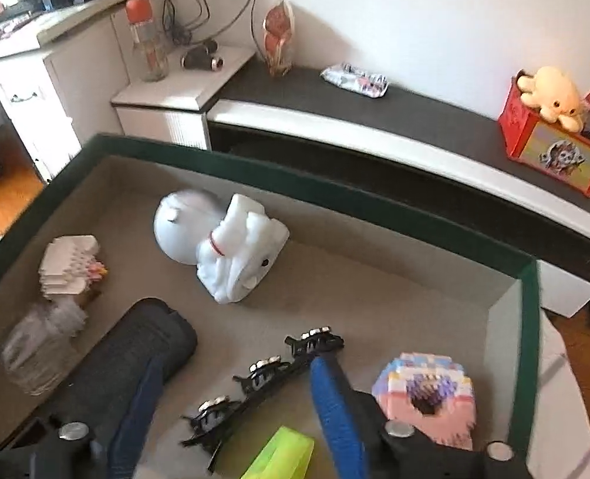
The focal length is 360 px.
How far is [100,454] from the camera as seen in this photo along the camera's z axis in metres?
0.059

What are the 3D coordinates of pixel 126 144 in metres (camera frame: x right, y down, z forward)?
(-0.107, -0.065, 0.212)

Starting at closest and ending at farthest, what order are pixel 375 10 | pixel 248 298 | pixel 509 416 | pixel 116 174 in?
1. pixel 509 416
2. pixel 248 298
3. pixel 116 174
4. pixel 375 10

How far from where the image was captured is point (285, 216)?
0.215 metres

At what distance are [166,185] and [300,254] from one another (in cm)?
9.9

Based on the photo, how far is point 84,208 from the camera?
0.214 metres

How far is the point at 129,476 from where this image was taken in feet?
0.210

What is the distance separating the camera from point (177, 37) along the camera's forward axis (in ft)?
3.432

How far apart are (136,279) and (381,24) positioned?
3.364 ft

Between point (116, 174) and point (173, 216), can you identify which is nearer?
point (173, 216)

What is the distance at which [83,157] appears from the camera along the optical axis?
20.4 centimetres

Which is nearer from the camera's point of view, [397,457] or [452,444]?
[397,457]

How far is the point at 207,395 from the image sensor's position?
16.6cm

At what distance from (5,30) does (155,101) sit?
1.775 ft

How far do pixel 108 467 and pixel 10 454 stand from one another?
2.8 centimetres

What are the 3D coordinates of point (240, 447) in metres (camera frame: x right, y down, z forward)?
(-0.023, 0.099, 0.151)

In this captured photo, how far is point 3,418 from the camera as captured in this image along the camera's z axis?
138 mm
